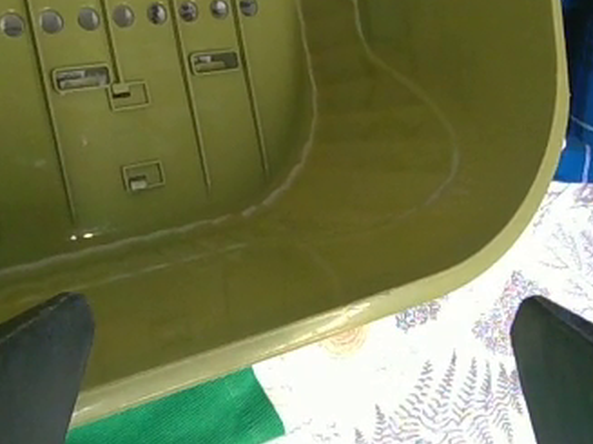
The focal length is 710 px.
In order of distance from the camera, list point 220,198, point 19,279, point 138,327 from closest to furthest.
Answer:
point 138,327 < point 19,279 < point 220,198

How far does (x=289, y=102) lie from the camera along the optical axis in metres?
0.361

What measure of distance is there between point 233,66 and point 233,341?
0.624 ft

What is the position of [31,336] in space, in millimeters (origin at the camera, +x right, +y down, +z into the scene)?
(-44, 19, 119)

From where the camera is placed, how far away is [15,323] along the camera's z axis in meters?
0.120

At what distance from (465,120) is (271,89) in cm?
11.3

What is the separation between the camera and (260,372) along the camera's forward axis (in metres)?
0.385

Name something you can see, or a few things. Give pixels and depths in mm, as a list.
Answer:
- basket [421,133]: 302 mm

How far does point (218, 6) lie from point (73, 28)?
0.231ft

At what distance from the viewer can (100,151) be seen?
316 mm

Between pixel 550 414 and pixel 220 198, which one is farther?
pixel 220 198

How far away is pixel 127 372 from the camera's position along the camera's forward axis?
0.578 ft

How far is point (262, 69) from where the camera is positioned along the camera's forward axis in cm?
35.3

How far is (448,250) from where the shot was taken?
0.234 m

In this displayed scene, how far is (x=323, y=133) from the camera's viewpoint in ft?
1.185

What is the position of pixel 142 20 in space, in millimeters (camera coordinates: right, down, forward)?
(-70, -92, 323)

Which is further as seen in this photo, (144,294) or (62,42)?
(62,42)

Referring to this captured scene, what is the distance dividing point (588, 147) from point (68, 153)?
338 millimetres
